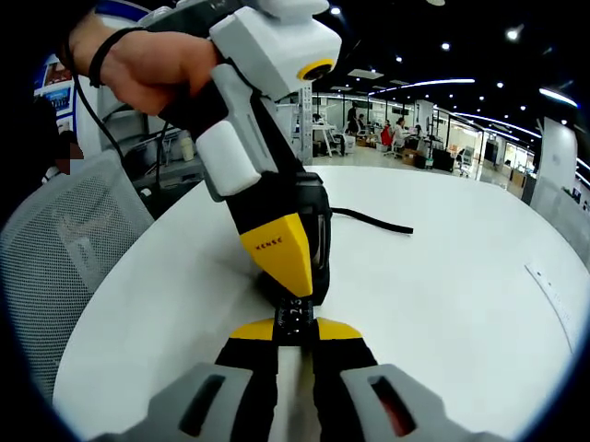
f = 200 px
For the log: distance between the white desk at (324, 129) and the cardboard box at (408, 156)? 2.060 metres
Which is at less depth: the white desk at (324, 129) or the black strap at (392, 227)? the black strap
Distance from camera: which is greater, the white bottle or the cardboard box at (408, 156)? the cardboard box
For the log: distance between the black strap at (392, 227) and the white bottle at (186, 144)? 1.243 metres
